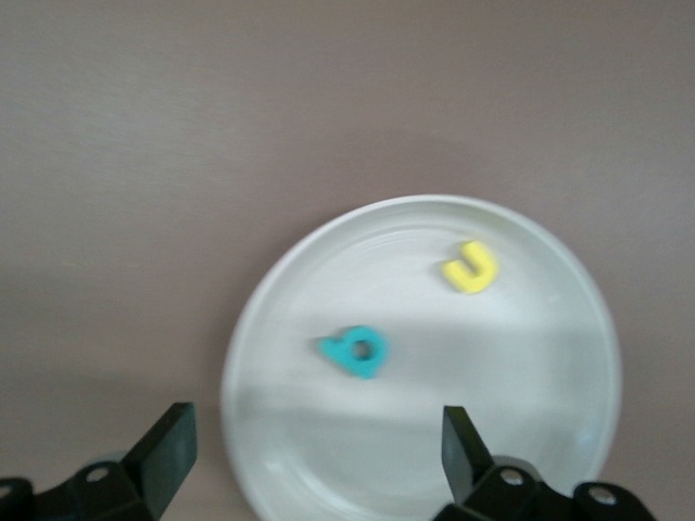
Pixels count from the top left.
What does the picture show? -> A white plate holding a teal piece and a yellow U-shaped piece sits on a plain brownish-grey surface, with black gripper fingers at the bottom edge.
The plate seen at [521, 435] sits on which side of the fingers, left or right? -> right
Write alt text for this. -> Two colourful letter-like pieces on a white plate, seen from above a robot gripper.
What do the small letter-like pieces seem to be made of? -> Plastic or foam
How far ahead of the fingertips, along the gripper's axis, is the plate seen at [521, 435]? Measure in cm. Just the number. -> 6.3
